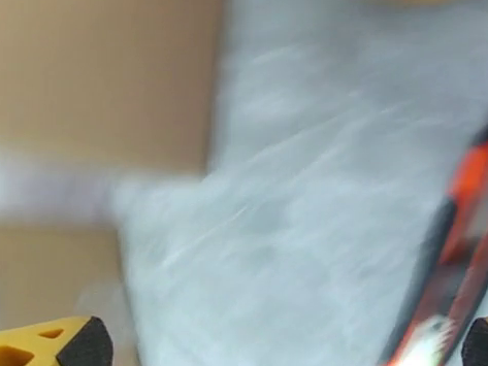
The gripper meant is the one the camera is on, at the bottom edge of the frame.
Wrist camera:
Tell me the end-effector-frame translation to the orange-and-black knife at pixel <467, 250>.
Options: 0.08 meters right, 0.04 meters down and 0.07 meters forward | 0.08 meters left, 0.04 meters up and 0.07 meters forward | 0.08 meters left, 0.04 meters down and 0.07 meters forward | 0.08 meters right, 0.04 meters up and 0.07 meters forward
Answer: 0.08 meters right, 0.04 meters down and 0.07 meters forward
